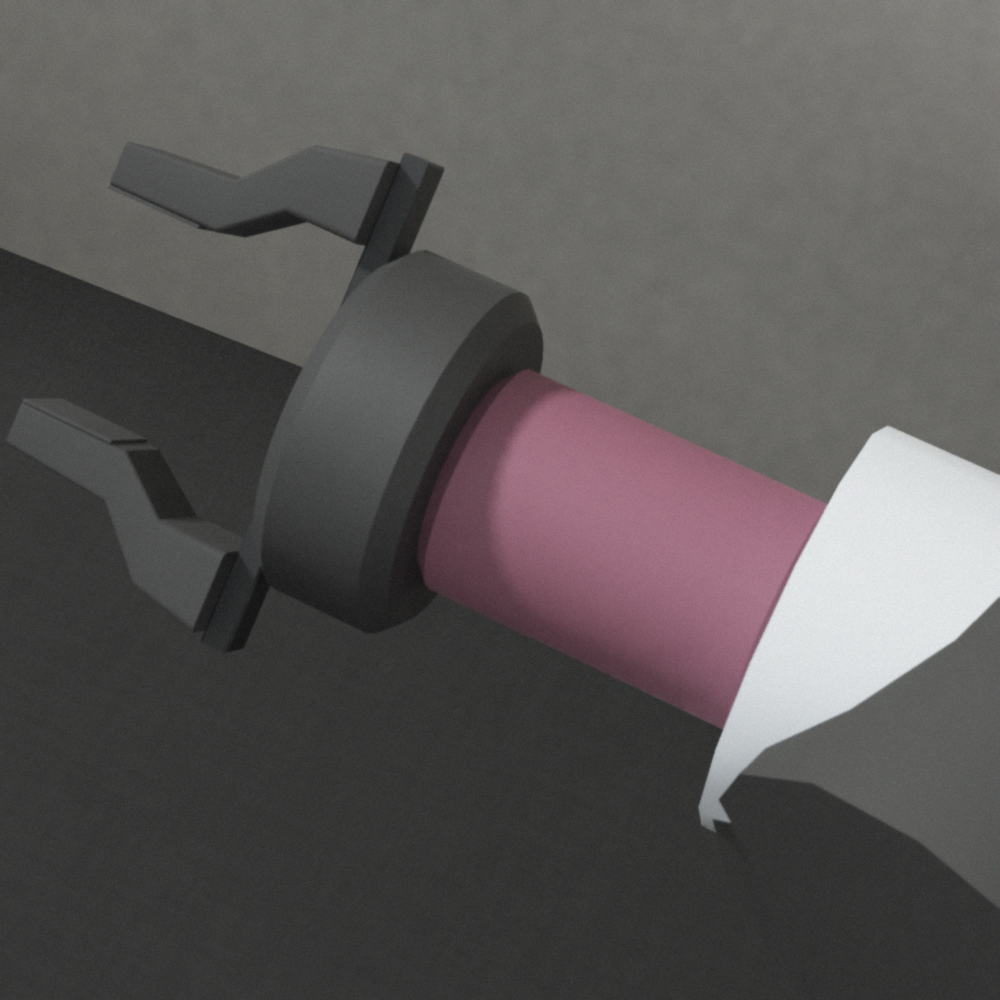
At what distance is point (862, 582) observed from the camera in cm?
47.5

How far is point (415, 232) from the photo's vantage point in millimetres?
535

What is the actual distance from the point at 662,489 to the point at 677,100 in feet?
0.453

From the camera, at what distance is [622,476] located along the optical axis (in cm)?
50.4

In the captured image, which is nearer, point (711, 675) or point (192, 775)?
point (711, 675)

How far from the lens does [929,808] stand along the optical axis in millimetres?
444

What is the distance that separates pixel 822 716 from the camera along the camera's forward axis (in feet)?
1.558

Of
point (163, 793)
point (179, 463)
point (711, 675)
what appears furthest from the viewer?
point (179, 463)

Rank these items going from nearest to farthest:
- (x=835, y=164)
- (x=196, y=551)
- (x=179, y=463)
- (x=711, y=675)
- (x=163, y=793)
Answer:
(x=711, y=675)
(x=196, y=551)
(x=835, y=164)
(x=163, y=793)
(x=179, y=463)

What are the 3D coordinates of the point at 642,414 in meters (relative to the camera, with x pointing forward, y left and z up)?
(0.726, -0.038, 0.023)

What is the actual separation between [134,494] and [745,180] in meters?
0.169

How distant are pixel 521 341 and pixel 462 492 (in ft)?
0.117

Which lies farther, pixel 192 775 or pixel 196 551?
pixel 192 775

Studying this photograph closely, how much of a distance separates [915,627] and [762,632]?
33 mm

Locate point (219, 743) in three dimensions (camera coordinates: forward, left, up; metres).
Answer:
(0.729, 0.074, -0.064)

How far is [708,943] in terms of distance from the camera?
2.283 feet

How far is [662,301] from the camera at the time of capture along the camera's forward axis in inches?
26.69

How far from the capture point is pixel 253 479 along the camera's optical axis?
30.34 inches

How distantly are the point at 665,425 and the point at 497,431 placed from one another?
22.1cm

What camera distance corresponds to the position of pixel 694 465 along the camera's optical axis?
0.509 meters

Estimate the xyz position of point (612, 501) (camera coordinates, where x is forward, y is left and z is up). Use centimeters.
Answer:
(50.2, -2.1, 0.0)

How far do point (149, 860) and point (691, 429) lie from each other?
7.09 inches

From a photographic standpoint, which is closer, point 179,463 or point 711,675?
point 711,675
